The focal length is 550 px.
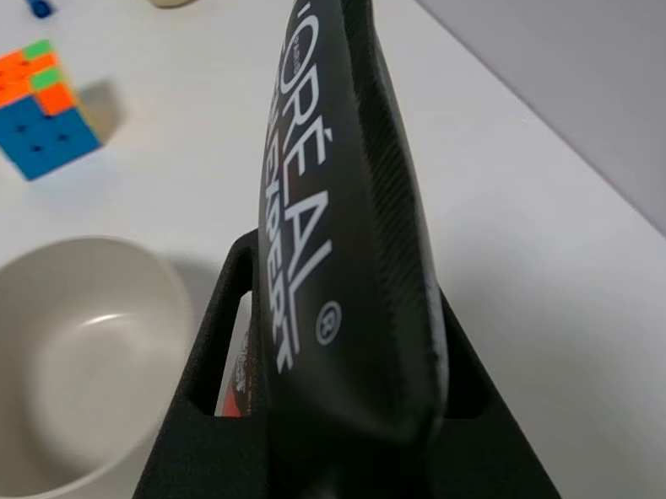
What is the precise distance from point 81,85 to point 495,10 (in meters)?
0.293

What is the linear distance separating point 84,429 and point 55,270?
0.075 m

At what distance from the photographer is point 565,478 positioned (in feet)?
0.735

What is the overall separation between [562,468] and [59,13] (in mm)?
518

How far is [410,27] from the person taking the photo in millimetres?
396

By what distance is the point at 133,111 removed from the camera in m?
0.379

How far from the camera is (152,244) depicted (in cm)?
30.6

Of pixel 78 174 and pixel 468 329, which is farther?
pixel 78 174

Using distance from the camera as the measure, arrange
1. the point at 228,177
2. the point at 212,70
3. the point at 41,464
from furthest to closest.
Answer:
1. the point at 212,70
2. the point at 228,177
3. the point at 41,464

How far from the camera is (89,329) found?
0.265 meters

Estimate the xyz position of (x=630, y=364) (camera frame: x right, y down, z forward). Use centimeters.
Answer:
(12.7, 5.0, 25.0)

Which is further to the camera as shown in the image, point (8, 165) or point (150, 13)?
point (150, 13)

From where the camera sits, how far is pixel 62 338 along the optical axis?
0.260m

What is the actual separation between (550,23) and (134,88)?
27.4 centimetres

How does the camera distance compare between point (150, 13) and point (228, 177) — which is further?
point (150, 13)

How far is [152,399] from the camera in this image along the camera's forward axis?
0.246 meters

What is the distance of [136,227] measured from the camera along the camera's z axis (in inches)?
12.41

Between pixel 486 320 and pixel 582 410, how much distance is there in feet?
0.177

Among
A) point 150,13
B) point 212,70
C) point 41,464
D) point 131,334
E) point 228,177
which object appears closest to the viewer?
point 41,464

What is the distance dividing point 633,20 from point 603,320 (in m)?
0.130

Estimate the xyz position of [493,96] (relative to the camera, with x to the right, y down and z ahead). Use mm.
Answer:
(96, -92, 350)

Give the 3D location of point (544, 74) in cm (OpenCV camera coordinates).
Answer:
(11.3, -9.5, 31.7)

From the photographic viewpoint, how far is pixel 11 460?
0.709 feet
